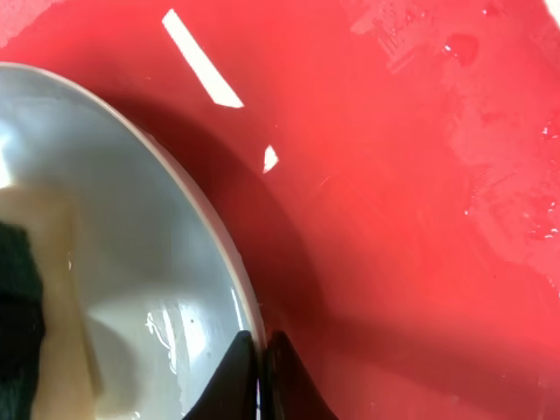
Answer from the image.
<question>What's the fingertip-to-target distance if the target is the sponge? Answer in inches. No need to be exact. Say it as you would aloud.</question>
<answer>Three inches.</answer>
